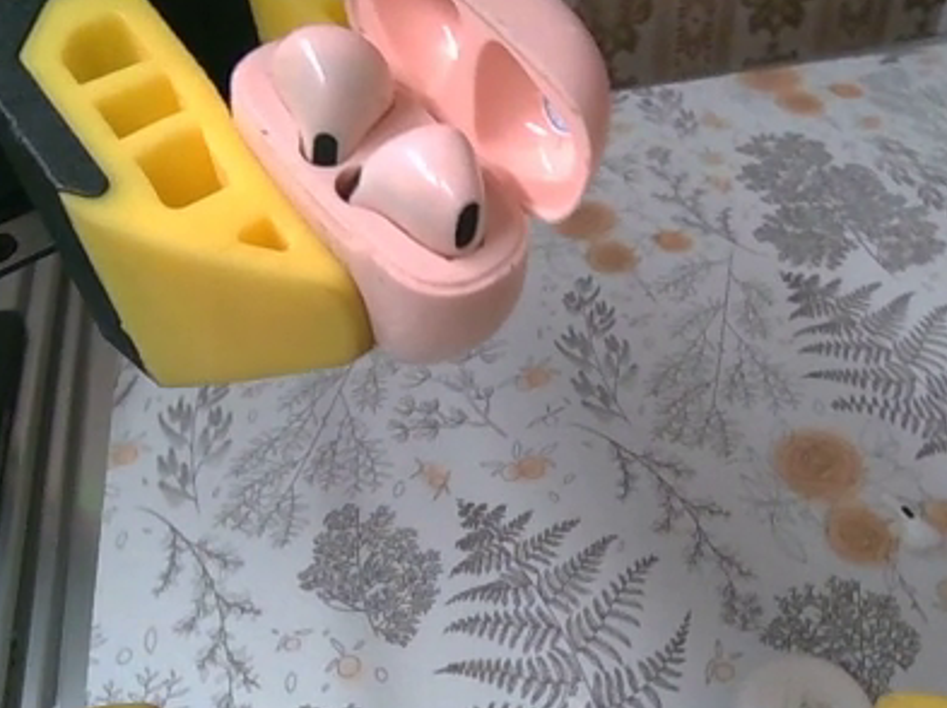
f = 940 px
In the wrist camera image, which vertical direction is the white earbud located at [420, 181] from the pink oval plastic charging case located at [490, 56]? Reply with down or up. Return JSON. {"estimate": "down"}
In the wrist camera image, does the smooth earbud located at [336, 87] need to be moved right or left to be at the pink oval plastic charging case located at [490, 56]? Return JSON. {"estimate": "right"}
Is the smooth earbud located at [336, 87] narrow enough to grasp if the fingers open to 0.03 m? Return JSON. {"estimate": true}
